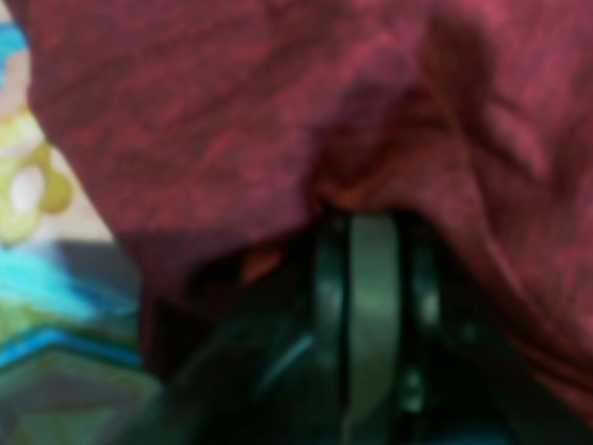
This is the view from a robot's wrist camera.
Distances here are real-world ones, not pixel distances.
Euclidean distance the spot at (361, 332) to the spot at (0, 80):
7.7 cm
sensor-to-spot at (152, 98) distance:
11.3 cm
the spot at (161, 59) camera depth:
11.4 cm
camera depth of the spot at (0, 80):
11.0 cm
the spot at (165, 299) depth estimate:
10.6 cm
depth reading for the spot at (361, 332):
9.3 cm
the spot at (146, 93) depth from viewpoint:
11.3 cm
